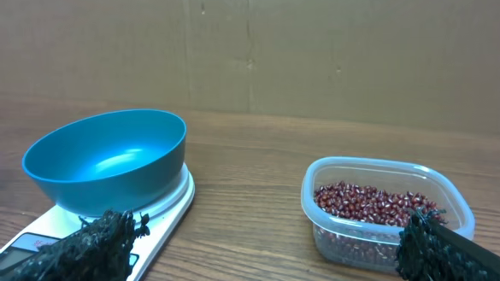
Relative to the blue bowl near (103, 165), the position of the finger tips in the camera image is lower.
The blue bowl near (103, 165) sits 0.363 m from the gripper's fingertips.
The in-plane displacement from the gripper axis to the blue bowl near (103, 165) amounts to 0.230 m to the left and 0.134 m down.
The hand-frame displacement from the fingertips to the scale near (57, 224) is 0.240 m to the left, 0.156 m down and 0.160 m forward.
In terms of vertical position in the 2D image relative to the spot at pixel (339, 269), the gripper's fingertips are further up.
